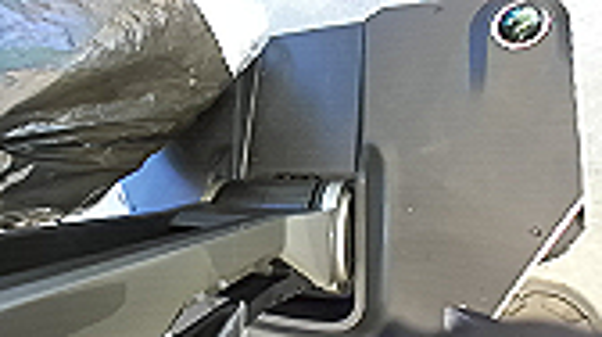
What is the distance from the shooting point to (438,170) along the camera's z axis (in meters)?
0.385

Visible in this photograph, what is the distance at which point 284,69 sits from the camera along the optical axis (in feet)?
1.671

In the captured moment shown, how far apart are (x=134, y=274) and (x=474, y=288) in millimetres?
353

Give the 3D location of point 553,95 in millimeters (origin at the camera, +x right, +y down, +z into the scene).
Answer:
(276, -80, 352)

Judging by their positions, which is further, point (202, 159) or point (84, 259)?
point (202, 159)

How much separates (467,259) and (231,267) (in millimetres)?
287

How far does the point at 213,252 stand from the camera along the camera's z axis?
0.182 metres

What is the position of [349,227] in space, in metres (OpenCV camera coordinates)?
(0.054, 0.065, 0.354)

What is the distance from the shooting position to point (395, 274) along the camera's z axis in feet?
1.247

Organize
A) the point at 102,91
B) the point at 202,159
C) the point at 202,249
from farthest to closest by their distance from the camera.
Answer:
the point at 202,159
the point at 102,91
the point at 202,249

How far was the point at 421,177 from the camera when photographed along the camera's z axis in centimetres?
38.9

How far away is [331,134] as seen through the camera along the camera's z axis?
0.466 m

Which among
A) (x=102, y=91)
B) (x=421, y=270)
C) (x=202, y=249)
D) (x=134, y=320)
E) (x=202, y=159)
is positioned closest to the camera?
(x=134, y=320)

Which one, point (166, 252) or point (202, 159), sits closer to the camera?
point (166, 252)

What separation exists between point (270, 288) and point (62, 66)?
0.269m

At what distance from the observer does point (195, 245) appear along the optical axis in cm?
17.0

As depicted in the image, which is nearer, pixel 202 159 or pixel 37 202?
pixel 37 202

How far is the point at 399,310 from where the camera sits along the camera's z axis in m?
0.373

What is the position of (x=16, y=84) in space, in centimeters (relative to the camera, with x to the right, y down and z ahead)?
(-24.5, -7.3, 27.9)

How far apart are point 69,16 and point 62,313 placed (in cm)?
29.2

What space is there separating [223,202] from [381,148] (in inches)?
8.01

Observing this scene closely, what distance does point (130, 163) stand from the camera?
39.7 centimetres

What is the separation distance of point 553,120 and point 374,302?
0.284m
